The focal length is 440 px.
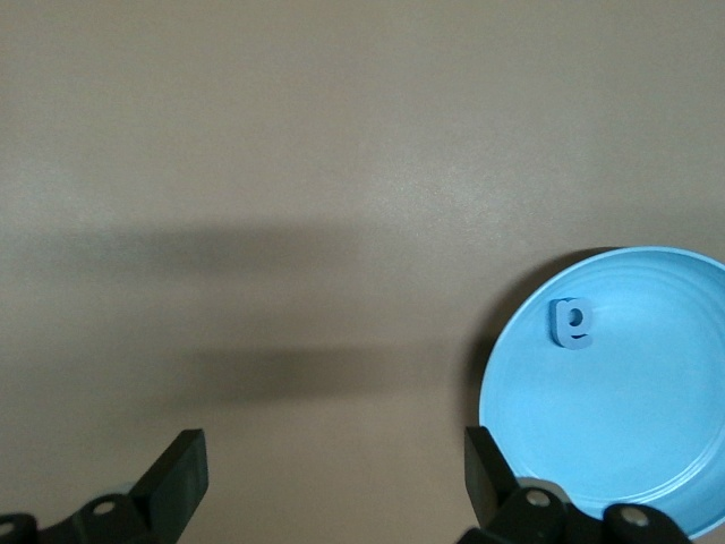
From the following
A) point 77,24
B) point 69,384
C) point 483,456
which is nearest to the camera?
point 483,456

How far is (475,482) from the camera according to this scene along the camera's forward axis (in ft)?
0.438

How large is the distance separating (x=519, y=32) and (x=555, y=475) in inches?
11.21

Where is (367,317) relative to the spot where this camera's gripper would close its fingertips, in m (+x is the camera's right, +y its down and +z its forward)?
(0.013, -0.031, 0.118)

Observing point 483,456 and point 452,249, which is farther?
point 452,249

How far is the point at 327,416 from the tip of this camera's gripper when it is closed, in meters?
0.130

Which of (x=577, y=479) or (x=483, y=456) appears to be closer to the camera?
(x=483, y=456)

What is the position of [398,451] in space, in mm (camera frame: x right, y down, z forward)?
(22, 119, 292)

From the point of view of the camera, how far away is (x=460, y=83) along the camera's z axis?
26.9cm

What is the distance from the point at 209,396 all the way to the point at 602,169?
0.292 m

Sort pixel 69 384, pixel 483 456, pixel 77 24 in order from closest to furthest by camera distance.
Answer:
pixel 483 456, pixel 77 24, pixel 69 384

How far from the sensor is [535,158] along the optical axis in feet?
0.903

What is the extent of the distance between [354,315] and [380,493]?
124 millimetres

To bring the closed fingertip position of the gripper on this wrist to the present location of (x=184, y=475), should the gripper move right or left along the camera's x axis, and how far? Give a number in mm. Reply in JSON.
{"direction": "left", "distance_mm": 43}

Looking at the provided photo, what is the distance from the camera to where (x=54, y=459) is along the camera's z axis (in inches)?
11.21

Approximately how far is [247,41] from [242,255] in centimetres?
12.9

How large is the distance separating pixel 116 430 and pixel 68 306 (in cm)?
8.6

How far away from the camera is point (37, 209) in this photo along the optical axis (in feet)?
0.880

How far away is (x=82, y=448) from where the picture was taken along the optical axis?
285 mm

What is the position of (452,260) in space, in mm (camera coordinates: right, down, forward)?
(56, -9, 280)

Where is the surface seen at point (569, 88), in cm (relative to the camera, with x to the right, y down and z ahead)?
(12.8, -11.5, 27.1)

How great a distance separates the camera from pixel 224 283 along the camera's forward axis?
0.277 meters

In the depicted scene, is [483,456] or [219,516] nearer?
[483,456]

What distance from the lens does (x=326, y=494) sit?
0.963 ft

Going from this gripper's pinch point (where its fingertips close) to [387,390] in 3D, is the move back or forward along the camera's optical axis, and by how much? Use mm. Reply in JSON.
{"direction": "forward", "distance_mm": 124}

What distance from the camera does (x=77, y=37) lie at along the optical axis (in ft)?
0.848

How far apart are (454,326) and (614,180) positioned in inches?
5.45
